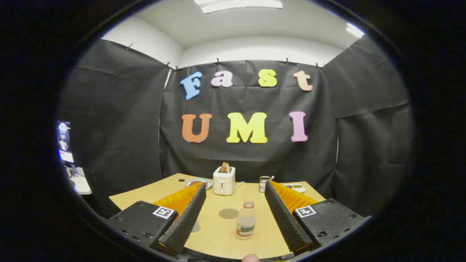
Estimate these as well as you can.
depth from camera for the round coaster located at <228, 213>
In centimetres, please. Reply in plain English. The round coaster located at <228, 213> appears at a camera distance of 46.0 cm.
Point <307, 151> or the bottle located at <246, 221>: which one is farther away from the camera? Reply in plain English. Of point <307, 151> and the bottle located at <246, 221>, the one with the larger depth is point <307, 151>.
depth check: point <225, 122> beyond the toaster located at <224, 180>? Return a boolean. true
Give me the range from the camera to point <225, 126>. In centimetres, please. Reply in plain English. In this image, the depth of point <225, 126> is roughly 106.1 cm.
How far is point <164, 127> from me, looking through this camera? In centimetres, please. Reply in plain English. The camera is separated from point <164, 127> by 118.0 cm.
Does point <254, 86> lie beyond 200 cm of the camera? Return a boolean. false
